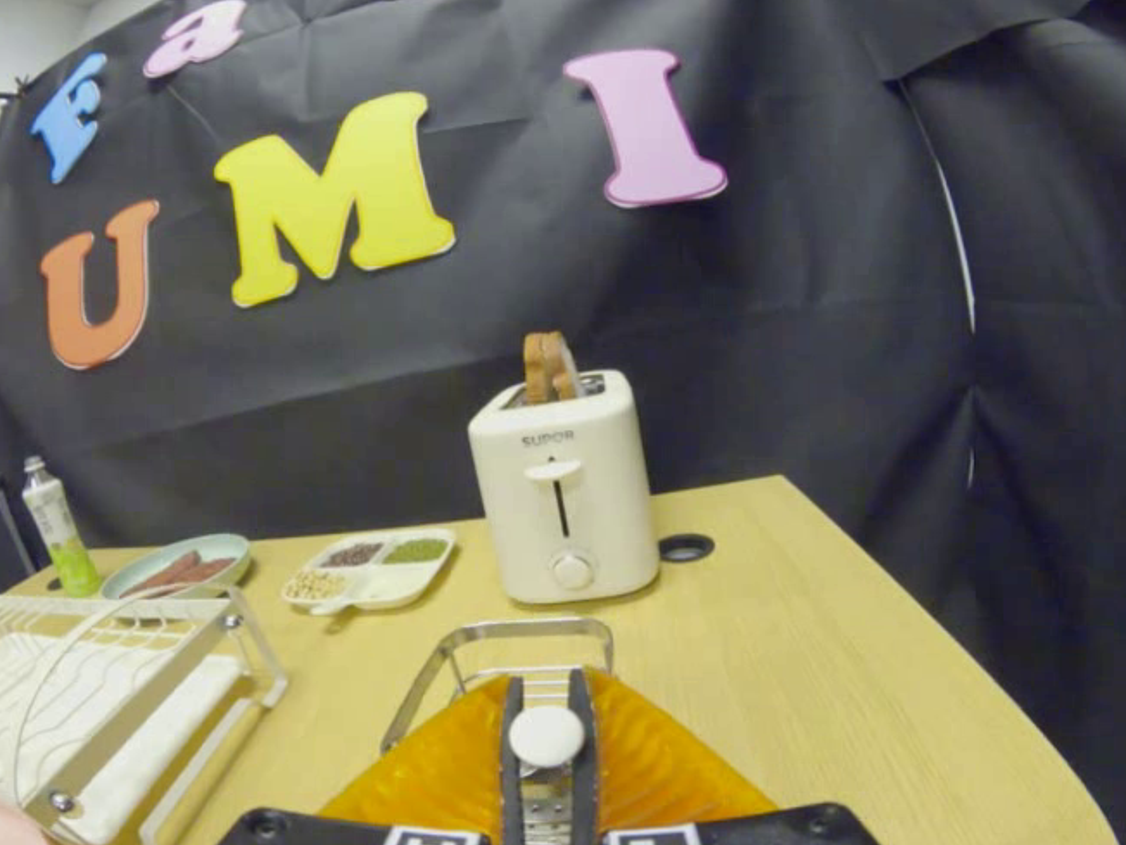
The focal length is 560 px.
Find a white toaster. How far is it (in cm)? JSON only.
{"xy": [560, 465], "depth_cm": 36.0}
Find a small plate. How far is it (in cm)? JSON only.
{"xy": [223, 546], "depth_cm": 61.5}
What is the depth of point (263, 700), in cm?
30.2
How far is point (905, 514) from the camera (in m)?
0.690
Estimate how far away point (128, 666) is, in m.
0.329
